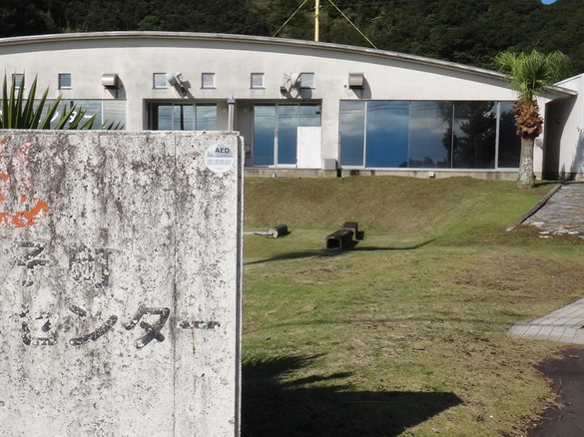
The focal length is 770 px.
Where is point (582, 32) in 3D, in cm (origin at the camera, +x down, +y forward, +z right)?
(-1454, 6303, 2264)

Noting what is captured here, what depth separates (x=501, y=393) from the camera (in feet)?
20.5

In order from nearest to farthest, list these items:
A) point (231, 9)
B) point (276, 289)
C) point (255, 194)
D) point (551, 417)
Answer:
point (551, 417) → point (276, 289) → point (255, 194) → point (231, 9)

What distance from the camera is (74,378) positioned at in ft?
12.4

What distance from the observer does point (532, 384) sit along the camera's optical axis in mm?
6588

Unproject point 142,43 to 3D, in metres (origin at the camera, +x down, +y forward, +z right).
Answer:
(-7.08, 31.11, -6.07)

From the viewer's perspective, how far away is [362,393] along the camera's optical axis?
6.12m

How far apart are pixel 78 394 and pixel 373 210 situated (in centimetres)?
2333

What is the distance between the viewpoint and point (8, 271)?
3.75 meters

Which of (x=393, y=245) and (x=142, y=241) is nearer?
(x=142, y=241)

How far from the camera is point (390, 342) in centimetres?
782

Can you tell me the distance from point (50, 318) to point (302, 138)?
92.8ft

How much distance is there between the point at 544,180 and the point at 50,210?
2883 cm

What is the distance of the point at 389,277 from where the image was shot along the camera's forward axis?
13.0 m

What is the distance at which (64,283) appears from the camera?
3757mm

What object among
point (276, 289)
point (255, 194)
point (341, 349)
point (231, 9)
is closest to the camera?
point (341, 349)

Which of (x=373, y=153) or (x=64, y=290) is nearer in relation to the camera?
(x=64, y=290)

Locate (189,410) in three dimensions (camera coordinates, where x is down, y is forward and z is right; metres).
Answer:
(0.95, 3.77, -0.51)

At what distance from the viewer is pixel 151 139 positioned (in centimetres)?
373

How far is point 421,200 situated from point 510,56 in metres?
5.60

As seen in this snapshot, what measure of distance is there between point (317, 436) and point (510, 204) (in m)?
19.3

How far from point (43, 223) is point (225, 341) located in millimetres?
1072

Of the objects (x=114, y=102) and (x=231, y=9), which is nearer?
(x=114, y=102)
